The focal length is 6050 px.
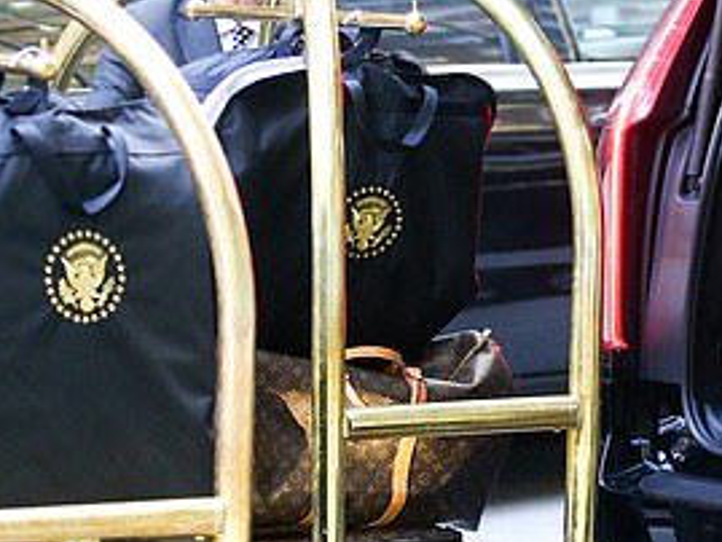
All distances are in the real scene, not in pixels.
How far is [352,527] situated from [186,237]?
1332mm

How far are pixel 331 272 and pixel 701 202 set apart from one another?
2934mm

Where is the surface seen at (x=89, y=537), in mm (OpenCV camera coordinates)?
(-348, 343, 7782)

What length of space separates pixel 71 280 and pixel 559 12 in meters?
9.97

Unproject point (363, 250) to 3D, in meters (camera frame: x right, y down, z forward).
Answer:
(0.00, -0.03, 9.12)

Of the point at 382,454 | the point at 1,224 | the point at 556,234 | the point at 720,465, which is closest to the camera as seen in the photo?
the point at 1,224

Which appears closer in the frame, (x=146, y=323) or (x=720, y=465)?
(x=146, y=323)

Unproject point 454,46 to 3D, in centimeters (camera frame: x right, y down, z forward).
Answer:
(27, -64, 1730)

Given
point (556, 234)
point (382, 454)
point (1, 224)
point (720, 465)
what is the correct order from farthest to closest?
point (556, 234)
point (720, 465)
point (382, 454)
point (1, 224)

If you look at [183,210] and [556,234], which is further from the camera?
[556,234]

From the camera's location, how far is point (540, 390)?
1690 cm

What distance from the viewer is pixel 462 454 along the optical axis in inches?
364

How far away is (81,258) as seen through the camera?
777 cm

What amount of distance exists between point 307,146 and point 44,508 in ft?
4.30

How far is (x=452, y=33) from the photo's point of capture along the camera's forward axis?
17.3m

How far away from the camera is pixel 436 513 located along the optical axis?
926 centimetres

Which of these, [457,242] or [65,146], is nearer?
[65,146]

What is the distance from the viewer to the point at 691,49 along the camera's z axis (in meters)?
11.5

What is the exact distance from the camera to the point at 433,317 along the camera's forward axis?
9390 millimetres

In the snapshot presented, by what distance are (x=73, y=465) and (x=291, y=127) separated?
118 centimetres

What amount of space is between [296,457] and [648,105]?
255cm

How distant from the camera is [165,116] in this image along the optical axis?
25.7 feet

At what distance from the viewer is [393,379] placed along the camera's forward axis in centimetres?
908
